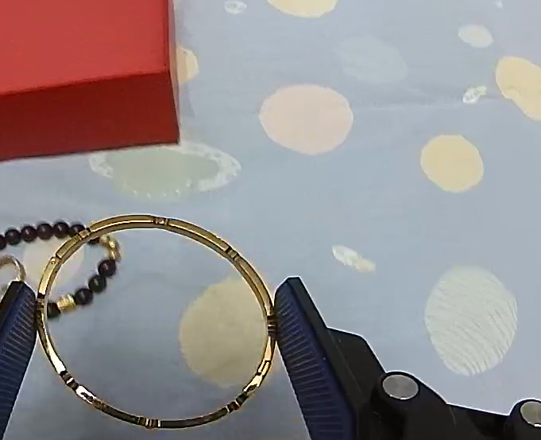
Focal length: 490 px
Q1. For this image, determine the depth of point (x=152, y=378).
A1. 18.2 centimeters

Q2. Depth order question: does point (x=372, y=398) come after point (x=426, y=56) going away from the camera? (Y/N)
A2. N

Q3. In terms of distance from the camera, does point (x=20, y=195) exceed point (x=170, y=438)? (Y/N)
A3. Y

Q4. Estimate the camera's range to point (x=271, y=402).
A4. 18.1 centimeters

Q5. Estimate how far from the lens point (x=120, y=364) is.
A5. 18.4 centimeters

Q6. What's the spatial distance between point (x=120, y=364) and point (x=271, y=402)?
A6. 6.1 centimeters

